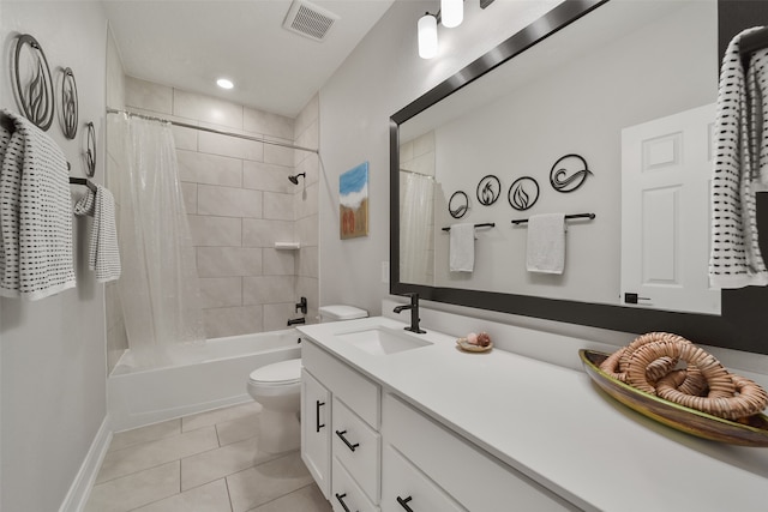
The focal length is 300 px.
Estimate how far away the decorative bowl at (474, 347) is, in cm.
113.0
